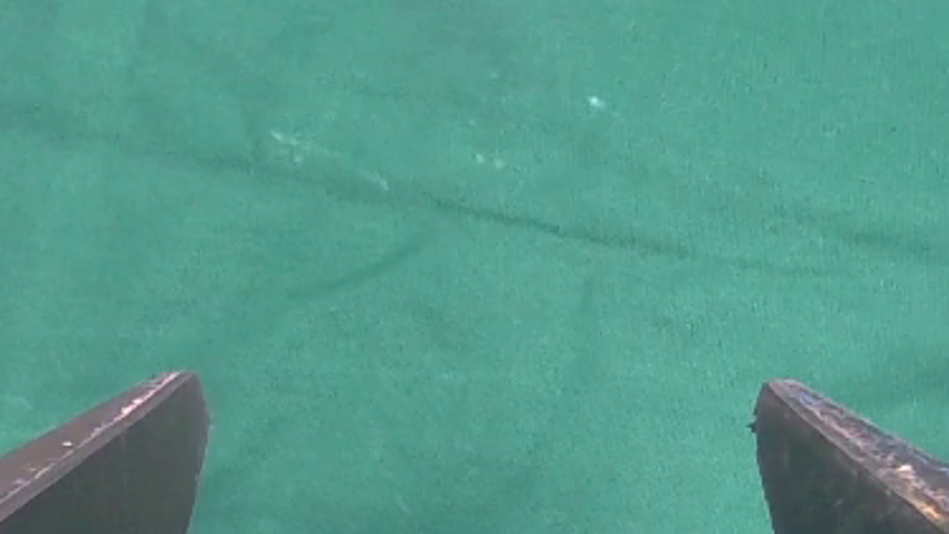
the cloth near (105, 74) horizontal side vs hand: left
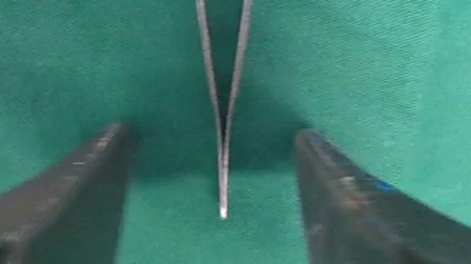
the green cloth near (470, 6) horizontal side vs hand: right
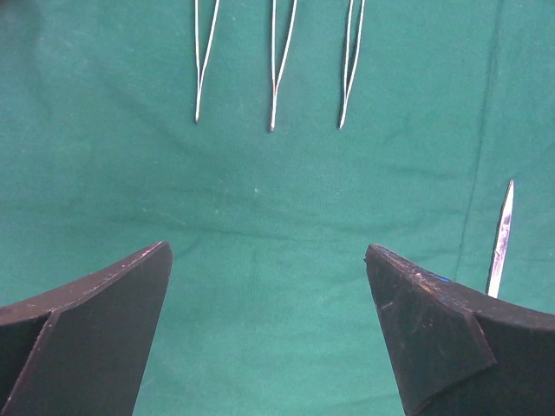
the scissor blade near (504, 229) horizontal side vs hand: right
